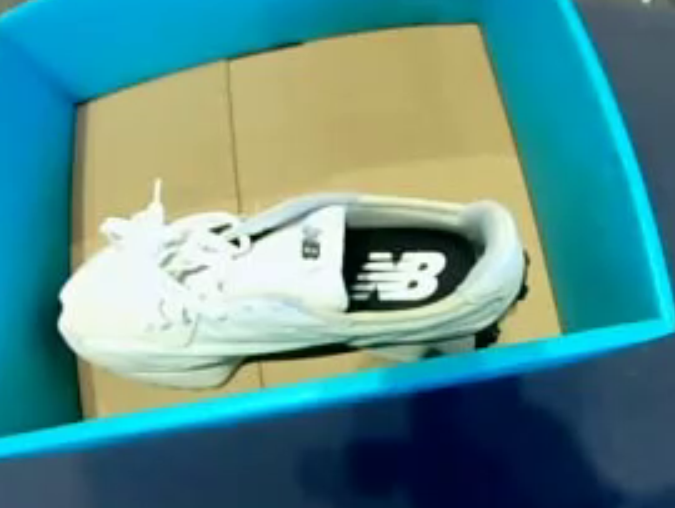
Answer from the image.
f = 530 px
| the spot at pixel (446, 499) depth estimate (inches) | 12.4 |
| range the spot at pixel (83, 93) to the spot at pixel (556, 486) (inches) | 19.4 |
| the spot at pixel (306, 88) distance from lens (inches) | 16.1 |
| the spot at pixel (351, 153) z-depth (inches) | 15.3 |
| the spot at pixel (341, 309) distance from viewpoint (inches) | 9.8 |
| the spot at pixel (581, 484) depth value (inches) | 12.2 |
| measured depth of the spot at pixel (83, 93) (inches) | 16.3 |
